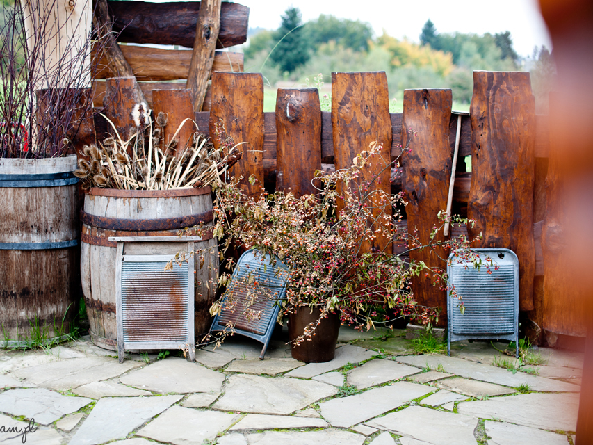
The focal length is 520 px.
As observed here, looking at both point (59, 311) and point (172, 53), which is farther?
point (172, 53)

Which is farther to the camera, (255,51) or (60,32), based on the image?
(255,51)

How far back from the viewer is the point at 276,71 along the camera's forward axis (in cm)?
5174

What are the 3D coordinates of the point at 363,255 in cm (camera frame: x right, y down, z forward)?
(40, 20, 310)

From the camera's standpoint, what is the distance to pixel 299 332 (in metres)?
3.20

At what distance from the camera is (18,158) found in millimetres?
3129

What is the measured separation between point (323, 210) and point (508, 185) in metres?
1.29

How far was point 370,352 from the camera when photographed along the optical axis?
3.39 meters

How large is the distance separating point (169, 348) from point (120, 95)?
5.97ft

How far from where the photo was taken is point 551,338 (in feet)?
11.6

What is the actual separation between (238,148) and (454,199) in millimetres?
1584

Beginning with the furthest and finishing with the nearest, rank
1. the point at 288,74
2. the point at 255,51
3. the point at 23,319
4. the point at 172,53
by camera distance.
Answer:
the point at 255,51 > the point at 288,74 > the point at 172,53 > the point at 23,319

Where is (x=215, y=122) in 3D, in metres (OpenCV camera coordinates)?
(-0.58, -0.73, 3.78)

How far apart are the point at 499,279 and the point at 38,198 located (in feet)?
9.72

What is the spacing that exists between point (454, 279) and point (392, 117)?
3.99ft

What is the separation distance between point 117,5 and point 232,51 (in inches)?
44.4

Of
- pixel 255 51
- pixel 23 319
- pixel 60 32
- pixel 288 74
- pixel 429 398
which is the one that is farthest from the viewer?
pixel 255 51

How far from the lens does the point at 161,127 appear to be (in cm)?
376

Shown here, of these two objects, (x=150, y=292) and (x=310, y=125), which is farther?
(x=310, y=125)

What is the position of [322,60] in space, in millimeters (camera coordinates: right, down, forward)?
(2802, -17153, 55486)

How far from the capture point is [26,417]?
2403 millimetres

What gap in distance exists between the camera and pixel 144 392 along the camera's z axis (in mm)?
2726

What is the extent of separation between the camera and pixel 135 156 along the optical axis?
3369 millimetres
